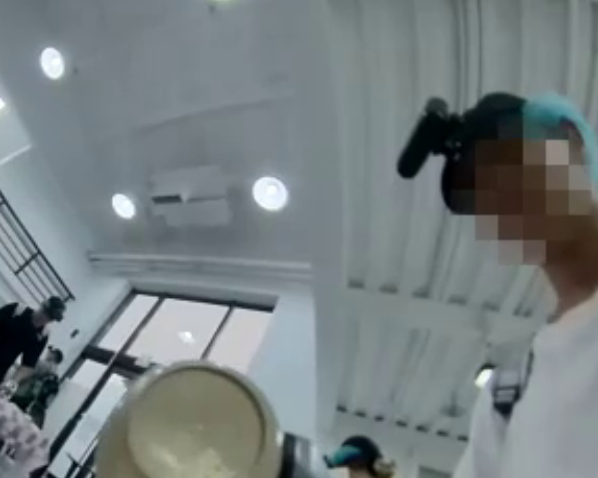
Query: Give me the range from the camera to the spot at pixel (23, 272).
Result: 4.63 metres
Query: Pick the nearer of the spot at pixel (384, 301) and the spot at pixel (126, 130).
Result: the spot at pixel (384, 301)
Query: At what distance from the camera does the spot at pixel (236, 157) appear?
Result: 5.40 metres
Query: How far off is the spot at pixel (286, 314) from whoever took this picture?
Result: 5.09 metres
